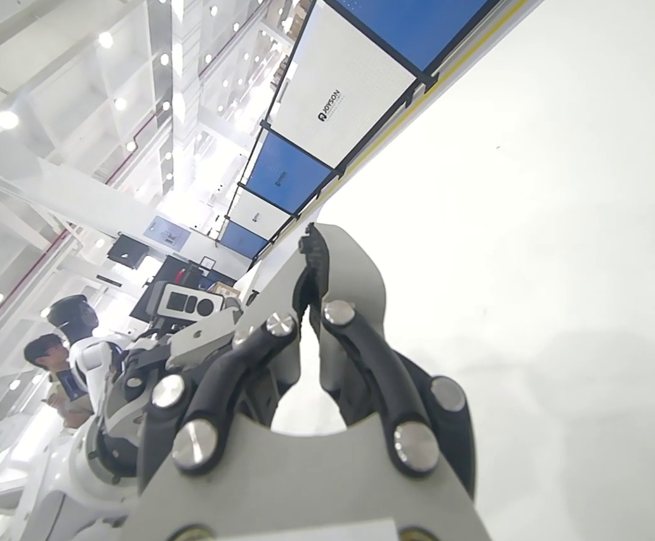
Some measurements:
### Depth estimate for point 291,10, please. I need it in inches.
259.0 inches

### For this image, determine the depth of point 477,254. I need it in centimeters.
25.5 centimeters

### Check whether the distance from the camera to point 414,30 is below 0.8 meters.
no

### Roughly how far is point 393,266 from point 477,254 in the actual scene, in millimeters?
118 millimeters

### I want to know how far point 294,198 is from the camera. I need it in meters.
4.143 meters

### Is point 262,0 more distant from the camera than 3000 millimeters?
yes

